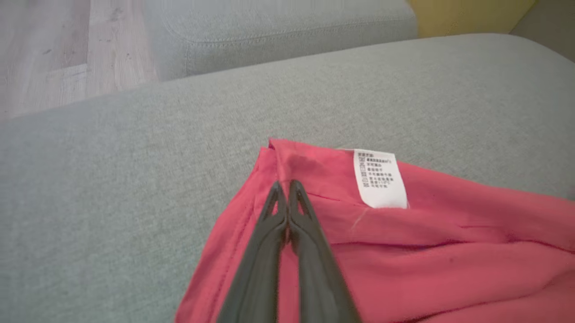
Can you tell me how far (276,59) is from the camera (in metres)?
0.39

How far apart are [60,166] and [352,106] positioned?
0.25 meters

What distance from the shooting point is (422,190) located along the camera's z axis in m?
0.14

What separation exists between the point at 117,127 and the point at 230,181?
114mm

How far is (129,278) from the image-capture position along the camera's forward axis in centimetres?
11.9

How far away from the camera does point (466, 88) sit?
10.05 inches

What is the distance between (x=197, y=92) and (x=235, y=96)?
0.123 feet

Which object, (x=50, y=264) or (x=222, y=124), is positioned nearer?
(x=50, y=264)

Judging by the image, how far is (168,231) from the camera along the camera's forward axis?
0.13 metres

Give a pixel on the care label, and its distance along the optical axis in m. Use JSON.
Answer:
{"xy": [380, 178], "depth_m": 0.135}

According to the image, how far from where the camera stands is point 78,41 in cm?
83.5

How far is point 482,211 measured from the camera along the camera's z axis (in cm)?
13.0

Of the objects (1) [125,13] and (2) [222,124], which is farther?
(1) [125,13]

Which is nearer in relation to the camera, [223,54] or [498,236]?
[498,236]

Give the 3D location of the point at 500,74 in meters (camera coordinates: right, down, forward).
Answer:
(0.298, -0.136, 0.292)

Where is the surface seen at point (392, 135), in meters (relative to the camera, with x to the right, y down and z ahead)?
(0.094, -0.032, 0.195)

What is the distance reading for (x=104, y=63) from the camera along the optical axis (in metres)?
0.78

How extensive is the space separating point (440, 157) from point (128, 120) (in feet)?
0.89
